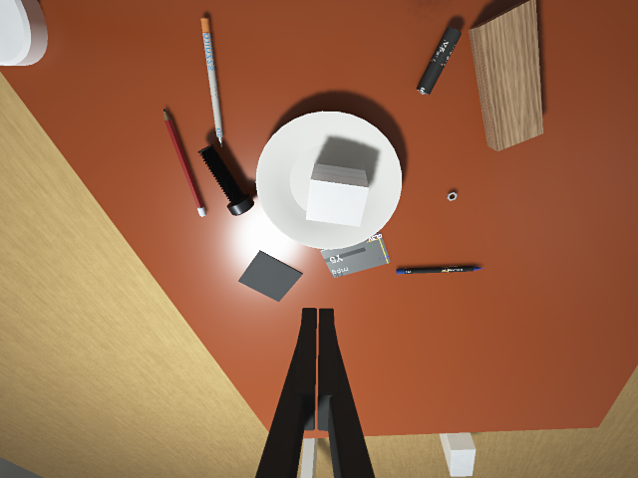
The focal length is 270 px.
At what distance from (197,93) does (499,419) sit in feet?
2.700

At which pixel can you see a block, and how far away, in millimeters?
(337, 194), 271 millimeters

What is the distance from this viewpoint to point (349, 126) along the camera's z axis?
0.272m

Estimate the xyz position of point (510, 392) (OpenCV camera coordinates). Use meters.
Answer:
(0.381, 0.306, 0.538)

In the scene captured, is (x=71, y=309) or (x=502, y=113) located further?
(x=71, y=309)

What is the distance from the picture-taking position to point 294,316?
45.5 centimetres

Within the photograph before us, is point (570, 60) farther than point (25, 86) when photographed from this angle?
No

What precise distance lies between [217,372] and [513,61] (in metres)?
2.136

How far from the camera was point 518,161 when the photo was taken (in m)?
0.296

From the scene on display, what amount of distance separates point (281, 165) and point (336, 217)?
0.088m

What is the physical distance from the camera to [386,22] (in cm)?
23.9

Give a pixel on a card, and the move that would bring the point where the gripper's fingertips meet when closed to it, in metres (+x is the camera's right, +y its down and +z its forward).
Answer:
[357,256], offset (0.054, -0.018, 0.246)

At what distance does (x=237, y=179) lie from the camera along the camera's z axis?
32.8cm

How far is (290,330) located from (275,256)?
6.34 inches

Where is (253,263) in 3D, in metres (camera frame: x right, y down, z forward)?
(-0.095, 0.036, 0.395)

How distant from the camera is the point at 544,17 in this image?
0.231 m

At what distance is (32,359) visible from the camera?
6.299 feet

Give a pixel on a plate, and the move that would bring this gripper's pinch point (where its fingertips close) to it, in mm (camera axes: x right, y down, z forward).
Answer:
(332, 149), offset (15, -141, 166)

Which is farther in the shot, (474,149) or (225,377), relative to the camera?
(225,377)

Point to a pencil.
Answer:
(183,162)

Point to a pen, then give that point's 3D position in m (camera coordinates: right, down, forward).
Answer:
[212,77], at (-0.104, -0.158, 0.264)

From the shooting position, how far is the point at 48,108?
0.971 ft

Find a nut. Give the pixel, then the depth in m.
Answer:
(453, 197), 0.320 m
